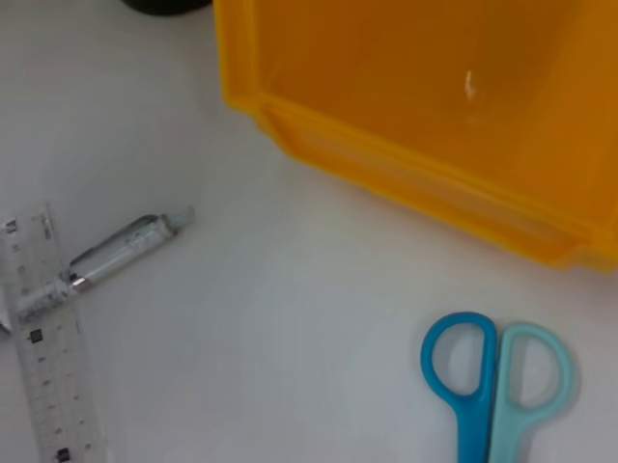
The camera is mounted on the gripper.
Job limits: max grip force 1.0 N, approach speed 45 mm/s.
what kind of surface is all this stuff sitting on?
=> a plain white surface
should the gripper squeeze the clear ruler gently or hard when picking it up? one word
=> gently
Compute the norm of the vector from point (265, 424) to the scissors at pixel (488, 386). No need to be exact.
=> 0.09 metres.
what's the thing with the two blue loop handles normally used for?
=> cutting paper and similar materials
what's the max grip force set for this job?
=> The max grip force is set to 1.0 N.
